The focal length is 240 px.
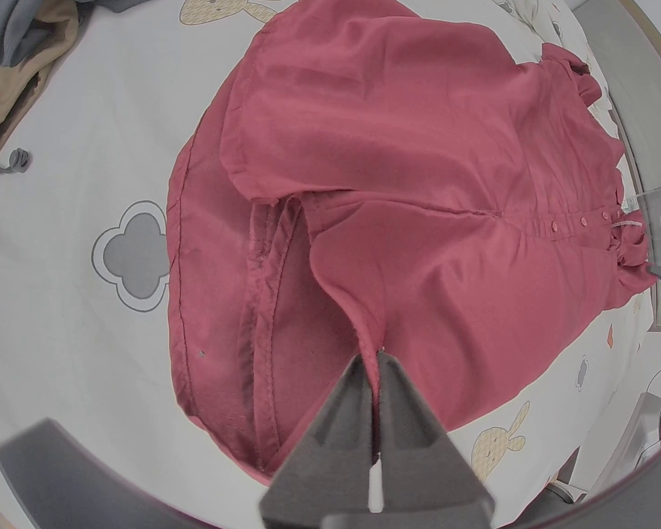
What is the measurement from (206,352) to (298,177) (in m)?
0.089

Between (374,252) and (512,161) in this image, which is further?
(512,161)

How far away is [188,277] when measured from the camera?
99mm

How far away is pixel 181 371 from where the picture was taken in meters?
0.096

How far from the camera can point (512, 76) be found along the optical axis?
0.154 metres

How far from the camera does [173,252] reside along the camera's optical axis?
0.098m

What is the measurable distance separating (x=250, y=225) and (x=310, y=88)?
81 millimetres

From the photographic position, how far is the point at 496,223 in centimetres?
13.6

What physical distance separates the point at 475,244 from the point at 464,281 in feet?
0.091

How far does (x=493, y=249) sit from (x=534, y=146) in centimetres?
15.7

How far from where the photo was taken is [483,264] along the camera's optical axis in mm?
128

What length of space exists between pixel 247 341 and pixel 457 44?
0.251 metres

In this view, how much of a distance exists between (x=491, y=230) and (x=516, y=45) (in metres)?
0.374

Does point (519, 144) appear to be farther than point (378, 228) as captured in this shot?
Yes

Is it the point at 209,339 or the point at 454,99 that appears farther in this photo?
the point at 454,99

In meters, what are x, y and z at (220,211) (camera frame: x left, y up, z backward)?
(0.050, 0.023, -0.102)

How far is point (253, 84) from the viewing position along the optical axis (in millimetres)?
103

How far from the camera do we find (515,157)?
0.453 ft

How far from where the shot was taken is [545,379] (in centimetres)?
16.3

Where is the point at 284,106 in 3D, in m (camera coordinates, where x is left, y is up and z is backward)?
(0.027, 0.080, -0.107)

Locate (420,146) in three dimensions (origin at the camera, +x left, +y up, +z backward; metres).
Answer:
(-0.050, 0.068, -0.119)
